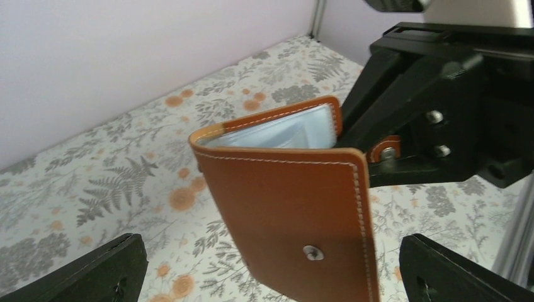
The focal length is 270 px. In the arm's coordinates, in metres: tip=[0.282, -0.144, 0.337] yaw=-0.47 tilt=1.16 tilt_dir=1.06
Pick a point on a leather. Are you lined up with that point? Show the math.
Leather: pixel (289, 193)
Going straight down, the gripper lands: below the picture
Gap right in the picture ≈ 0.006 m
Gap up in the picture ≈ 0.019 m
Picture right, in the arm's axes = (cos(yaw), sin(yaw)) = (cos(-0.47), sin(-0.47)) = (0.892, -0.453)
Picture up, in the arm's axes = (-sin(yaw), cos(yaw)) = (0.453, 0.892)
Move = gap right × picture right + gap up × picture up = 0.006 × (0.892, -0.453) + 0.019 × (0.453, 0.892) = (0.014, 0.014) m
Goal = tip + move = (0.282, -0.144) + (0.014, 0.014) = (0.296, -0.130) m
Length of the move = √(0.014² + 0.014²) = 0.01980 m
Lined up (within 0.02 m)? 0.01980 < 0.02, so yes
